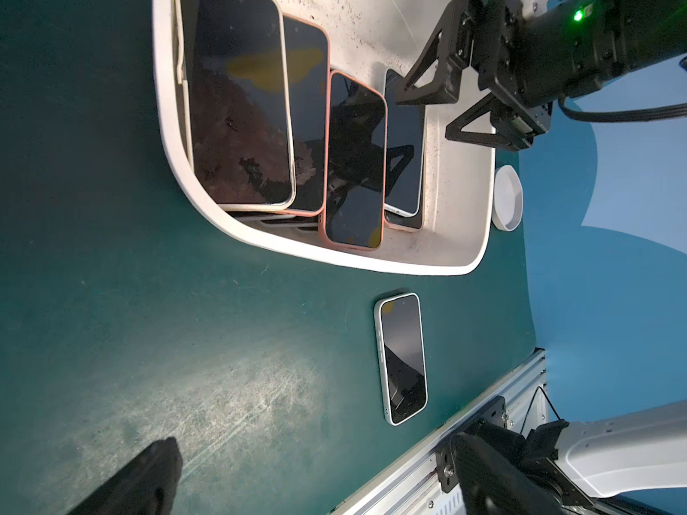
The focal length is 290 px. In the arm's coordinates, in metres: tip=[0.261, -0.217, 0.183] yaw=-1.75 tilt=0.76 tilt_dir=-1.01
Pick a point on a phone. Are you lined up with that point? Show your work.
Phone: at (397, 315)
Spot straight below the gripper: (199, 347)
Gap right in the picture ~ 0.229 m
Gap up in the picture ~ 0.011 m
Picture right, in the arm's axes = (cos(yaw), sin(yaw)) = (cos(-1.75), sin(-1.75)) = (-0.178, -0.984)
Picture up, in the arm's axes = (-sin(yaw), cos(yaw)) = (0.984, -0.178)
Move = gap right * picture right + gap up * picture up = 0.229 * (-0.178, -0.984) + 0.011 * (0.984, -0.178) = (-0.030, -0.227) m
New position = tip + move = (0.261, -0.217) + (-0.030, -0.227) = (0.231, -0.444) m
Length of the move = sqrt((-0.030)**2 + (-0.227)**2) = 0.229 m
Lined up (within 0.02 m)? 0.229 >= 0.02, so no
